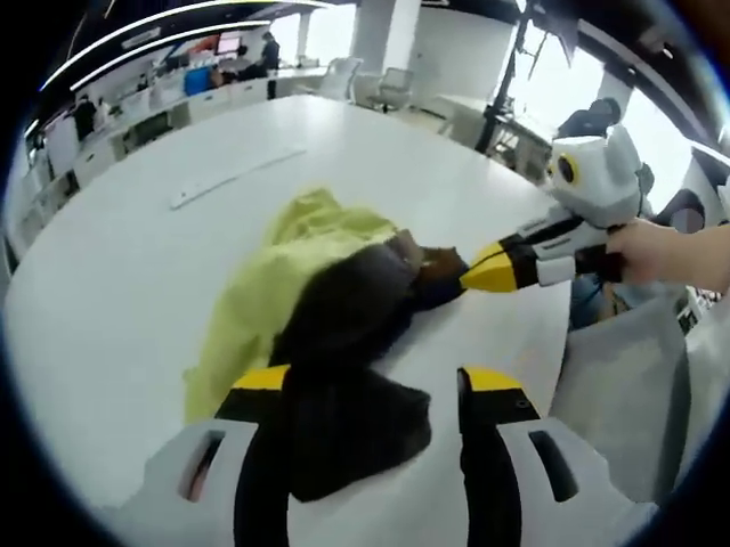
[request] Report the depth value at the spot at (574,342). No need to be exact.
[reply] 24 centimetres
[request] camera to the dark garment located at (342,342) distance pls
No need to be exact.
[reply] 15 centimetres
[request] Tell me: the yellow-green cloth located at (257,291) or the spot at (195,213), which is nearer the camera?
[reply] The yellow-green cloth located at (257,291)
[request] What distance is the spot at (203,158) from the camera at? No need to be exact.
[reply] 40 centimetres
[request] How far does the spot at (537,242) lie from the point of view of this shot? No need to be exact.
[reply] 17 centimetres
[request] Distance of the spot at (365,186) from the lens? No need to be exact.
[reply] 38 centimetres
